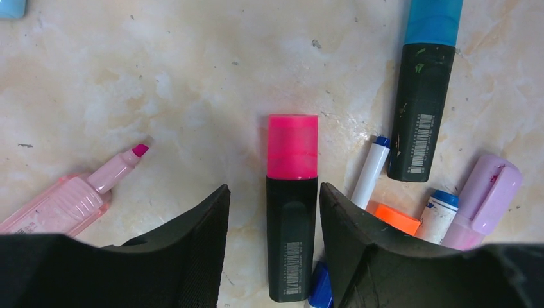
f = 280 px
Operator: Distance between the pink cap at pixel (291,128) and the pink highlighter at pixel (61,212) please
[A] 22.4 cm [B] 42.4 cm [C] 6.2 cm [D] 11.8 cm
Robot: D
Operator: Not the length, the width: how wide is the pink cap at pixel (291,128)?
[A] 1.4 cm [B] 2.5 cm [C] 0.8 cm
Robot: B
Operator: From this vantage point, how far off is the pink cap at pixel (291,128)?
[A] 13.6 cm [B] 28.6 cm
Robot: A
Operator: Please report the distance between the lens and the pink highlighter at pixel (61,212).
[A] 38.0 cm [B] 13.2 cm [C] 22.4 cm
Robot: B
